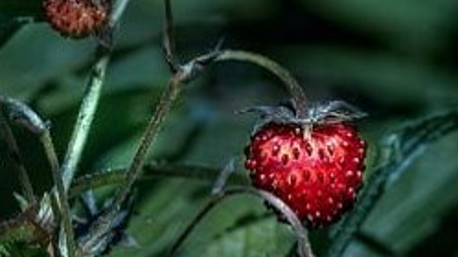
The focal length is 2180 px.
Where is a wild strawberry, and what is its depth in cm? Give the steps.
Pixel: (309, 160)
Edge pixels: (263, 123), (355, 199)
Span in pixels = sqrt((355 - 263)^2 + (199 - 123)^2) = 119 px
Actual span: about 1.3 cm
Depth = focal length * actual span / span in pixels = 2180 * 1.3 / 119 = 23.8 cm
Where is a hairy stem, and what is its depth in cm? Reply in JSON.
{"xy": [92, 94], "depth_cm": 25.1}
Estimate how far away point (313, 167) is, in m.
0.24
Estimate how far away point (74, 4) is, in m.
0.24
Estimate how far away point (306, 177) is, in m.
0.24
